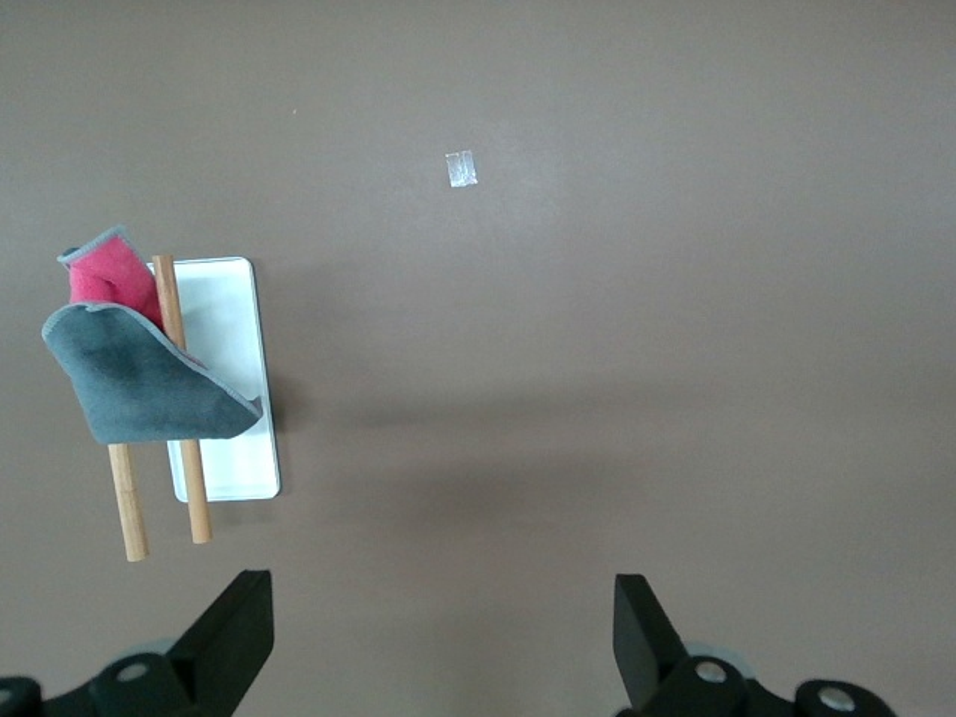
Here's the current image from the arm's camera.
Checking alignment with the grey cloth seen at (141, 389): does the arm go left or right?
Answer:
Left.
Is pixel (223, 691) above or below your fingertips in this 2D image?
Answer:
Below.
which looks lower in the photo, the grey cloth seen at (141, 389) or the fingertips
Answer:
The fingertips.
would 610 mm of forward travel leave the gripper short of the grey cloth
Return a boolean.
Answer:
False
